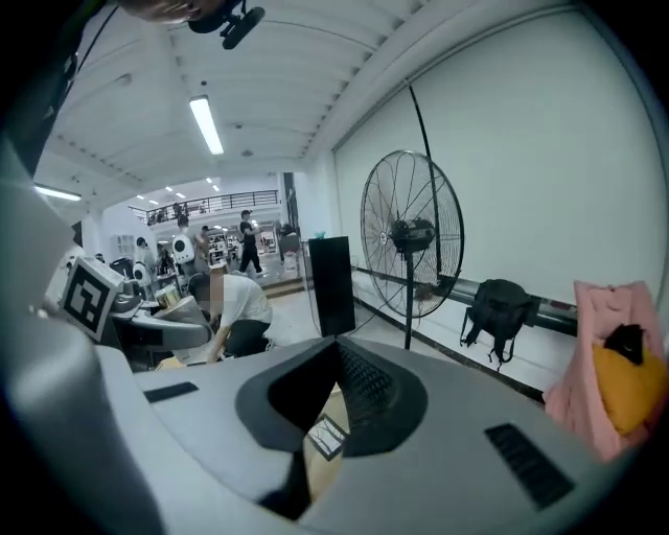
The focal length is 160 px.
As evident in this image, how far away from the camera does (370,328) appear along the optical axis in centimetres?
177.4

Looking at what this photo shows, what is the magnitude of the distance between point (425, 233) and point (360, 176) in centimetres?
178.2

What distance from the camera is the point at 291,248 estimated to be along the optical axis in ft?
12.690

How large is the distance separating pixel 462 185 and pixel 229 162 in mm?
4033

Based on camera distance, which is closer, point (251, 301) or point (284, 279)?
point (251, 301)

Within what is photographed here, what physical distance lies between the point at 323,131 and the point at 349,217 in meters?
1.571

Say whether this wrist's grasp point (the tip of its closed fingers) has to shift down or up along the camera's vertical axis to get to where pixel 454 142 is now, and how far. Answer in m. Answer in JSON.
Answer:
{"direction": "up", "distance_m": 1.049}

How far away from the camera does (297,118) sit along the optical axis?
1912 mm

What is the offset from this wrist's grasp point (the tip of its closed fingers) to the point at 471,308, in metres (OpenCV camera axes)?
(1.021, 0.294, 0.852)

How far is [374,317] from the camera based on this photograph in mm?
2005

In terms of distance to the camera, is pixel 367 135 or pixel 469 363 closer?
pixel 469 363

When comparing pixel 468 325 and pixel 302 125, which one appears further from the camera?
pixel 302 125

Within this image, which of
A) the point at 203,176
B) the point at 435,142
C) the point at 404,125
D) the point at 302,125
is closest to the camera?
the point at 435,142

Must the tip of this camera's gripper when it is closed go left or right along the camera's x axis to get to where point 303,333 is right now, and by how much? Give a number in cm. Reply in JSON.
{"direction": "left", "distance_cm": 40.3}

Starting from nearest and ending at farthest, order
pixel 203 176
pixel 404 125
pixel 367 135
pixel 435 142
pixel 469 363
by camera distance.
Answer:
pixel 469 363
pixel 435 142
pixel 404 125
pixel 367 135
pixel 203 176

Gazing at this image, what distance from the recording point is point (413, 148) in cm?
129.4

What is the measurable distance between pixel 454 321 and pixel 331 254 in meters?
1.252

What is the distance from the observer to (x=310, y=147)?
2802mm

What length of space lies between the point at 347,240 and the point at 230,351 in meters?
1.466

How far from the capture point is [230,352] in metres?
1.058

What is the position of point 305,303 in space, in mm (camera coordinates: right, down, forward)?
(-545, 703, 2654)

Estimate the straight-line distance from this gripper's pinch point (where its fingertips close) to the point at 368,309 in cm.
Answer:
223.7

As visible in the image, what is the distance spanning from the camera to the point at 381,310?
194.7cm

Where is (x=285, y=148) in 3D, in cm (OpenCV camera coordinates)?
(-106.5, -236.2, 278.3)

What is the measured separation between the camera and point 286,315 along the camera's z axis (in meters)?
2.316

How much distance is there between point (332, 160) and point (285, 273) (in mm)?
2621

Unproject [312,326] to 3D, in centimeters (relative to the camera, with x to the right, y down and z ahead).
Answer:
(-32.8, 82.5, 195.2)
